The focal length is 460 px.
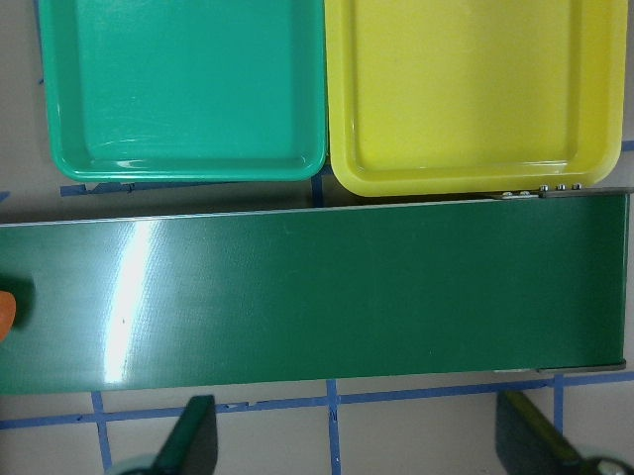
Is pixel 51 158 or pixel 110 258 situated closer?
pixel 110 258

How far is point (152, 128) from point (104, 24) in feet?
0.34

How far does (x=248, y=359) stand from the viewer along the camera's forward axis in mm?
402

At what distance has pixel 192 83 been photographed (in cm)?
43.3

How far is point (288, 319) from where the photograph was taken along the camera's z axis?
1.303ft

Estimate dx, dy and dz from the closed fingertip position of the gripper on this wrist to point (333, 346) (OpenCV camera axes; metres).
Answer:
(0.001, 0.037, 0.240)

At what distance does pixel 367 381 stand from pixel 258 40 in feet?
1.16

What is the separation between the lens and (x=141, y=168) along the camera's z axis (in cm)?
43.1

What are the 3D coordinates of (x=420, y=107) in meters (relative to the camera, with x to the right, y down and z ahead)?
(0.096, -0.123, 0.436)

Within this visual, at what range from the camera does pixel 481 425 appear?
1.593ft

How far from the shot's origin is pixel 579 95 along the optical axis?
0.43 m

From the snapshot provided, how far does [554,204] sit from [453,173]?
90 millimetres

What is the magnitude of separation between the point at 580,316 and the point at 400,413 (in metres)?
0.20

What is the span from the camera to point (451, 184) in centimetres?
41.9

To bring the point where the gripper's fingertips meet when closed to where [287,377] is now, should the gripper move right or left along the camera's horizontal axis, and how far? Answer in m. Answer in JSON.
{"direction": "left", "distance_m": 0.039}

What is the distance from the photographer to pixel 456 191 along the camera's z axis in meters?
0.42

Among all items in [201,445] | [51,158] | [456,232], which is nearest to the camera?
[201,445]

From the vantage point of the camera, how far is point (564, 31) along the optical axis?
42.6 centimetres

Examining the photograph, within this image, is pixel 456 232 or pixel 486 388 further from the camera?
pixel 486 388

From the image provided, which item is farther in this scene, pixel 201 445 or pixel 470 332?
pixel 470 332

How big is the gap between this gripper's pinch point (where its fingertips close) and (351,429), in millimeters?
358

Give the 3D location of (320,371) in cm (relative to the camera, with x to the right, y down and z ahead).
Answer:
(0.1, 11.7, 40.3)

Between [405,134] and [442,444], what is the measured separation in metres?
0.33

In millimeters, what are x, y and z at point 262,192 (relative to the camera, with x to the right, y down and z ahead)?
(-56, -44, 450)

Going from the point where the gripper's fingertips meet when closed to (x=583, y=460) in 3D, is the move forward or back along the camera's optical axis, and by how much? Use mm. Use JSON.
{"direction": "back", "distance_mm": 52}

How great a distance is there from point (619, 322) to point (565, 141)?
17.4 centimetres

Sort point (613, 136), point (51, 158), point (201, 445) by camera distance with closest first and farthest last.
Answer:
1. point (201, 445)
2. point (613, 136)
3. point (51, 158)
